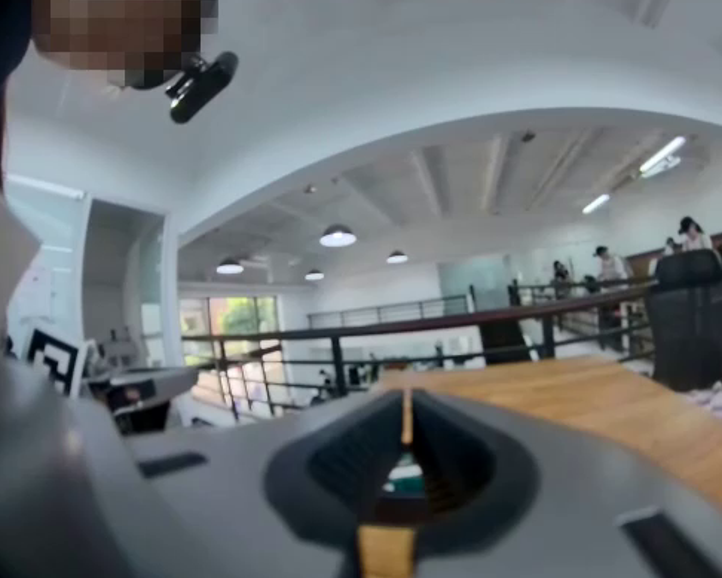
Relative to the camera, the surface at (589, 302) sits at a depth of 0.78 m.
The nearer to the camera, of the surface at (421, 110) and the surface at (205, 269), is the surface at (421, 110).
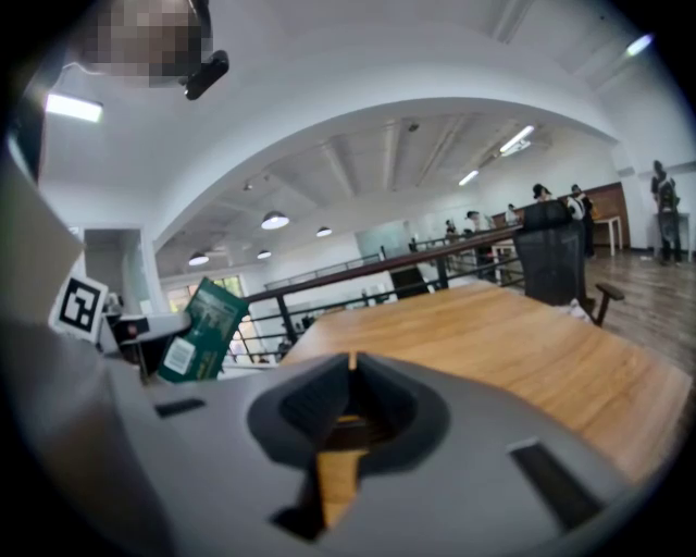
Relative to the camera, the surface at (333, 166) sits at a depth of 4.10 m.
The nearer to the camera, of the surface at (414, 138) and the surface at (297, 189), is the surface at (414, 138).
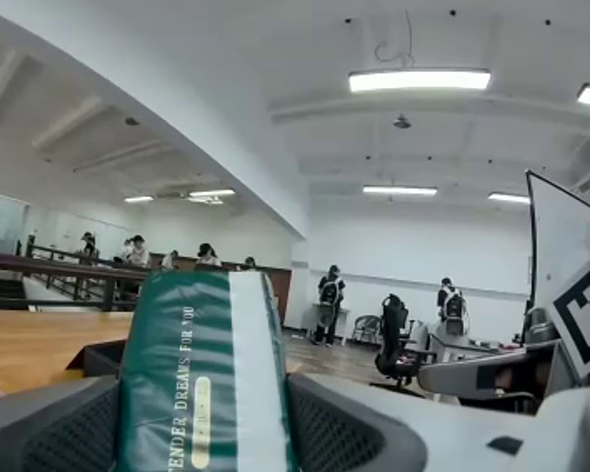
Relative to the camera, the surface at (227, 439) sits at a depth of 0.07 m.
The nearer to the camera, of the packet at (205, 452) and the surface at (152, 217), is the packet at (205, 452).
